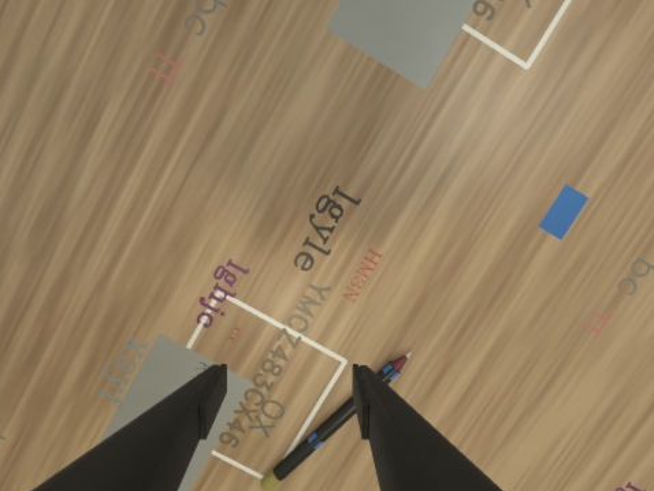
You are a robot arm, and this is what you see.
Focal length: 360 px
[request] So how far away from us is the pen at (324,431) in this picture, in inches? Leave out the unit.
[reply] 8.1
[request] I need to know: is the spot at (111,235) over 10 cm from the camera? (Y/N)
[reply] Y.
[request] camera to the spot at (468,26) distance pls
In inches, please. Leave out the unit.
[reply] 7.3
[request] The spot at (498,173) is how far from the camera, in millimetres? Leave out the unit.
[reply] 197
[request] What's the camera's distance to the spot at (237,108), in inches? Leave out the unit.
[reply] 7.4
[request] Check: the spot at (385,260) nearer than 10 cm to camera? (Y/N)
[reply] N.
